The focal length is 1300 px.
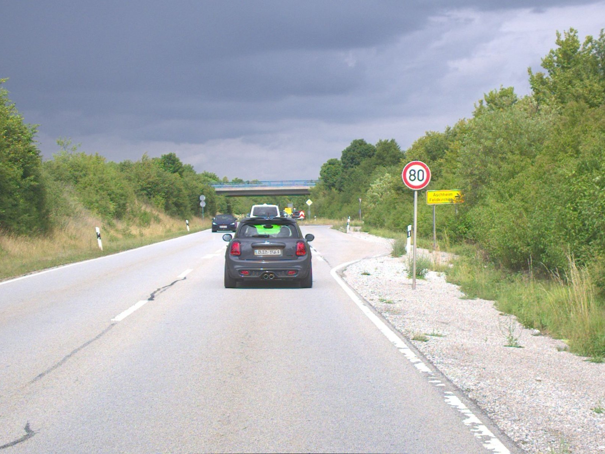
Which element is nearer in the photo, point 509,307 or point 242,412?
point 242,412

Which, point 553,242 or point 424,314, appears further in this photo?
point 553,242

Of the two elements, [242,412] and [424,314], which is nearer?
[242,412]

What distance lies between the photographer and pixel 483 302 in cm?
2444

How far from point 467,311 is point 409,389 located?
10.7 m

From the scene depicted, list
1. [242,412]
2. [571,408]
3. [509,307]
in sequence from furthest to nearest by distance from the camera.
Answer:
1. [509,307]
2. [571,408]
3. [242,412]

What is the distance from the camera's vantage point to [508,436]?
8.76 meters

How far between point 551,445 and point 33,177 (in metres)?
46.0

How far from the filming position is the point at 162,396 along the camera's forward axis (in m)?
10.6

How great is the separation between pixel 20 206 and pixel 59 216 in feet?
32.4

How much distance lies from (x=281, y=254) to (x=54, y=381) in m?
12.9

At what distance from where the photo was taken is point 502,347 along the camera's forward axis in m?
16.0

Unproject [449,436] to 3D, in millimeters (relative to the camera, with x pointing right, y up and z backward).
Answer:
(990, -1404, -8772)

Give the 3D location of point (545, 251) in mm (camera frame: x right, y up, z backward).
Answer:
(4888, -483, -26092)

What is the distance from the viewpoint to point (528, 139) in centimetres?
4377

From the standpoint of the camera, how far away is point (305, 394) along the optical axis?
424 inches

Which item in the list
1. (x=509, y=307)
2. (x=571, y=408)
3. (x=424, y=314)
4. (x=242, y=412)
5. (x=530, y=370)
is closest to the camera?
(x=242, y=412)

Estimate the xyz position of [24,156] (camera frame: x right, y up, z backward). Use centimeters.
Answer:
(-1130, 285, -5245)

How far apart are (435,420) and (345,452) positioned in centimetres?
144

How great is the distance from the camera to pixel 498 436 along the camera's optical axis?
871 cm

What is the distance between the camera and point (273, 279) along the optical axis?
79.7 feet

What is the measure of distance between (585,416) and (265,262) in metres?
14.4

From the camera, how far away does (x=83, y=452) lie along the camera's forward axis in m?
8.27
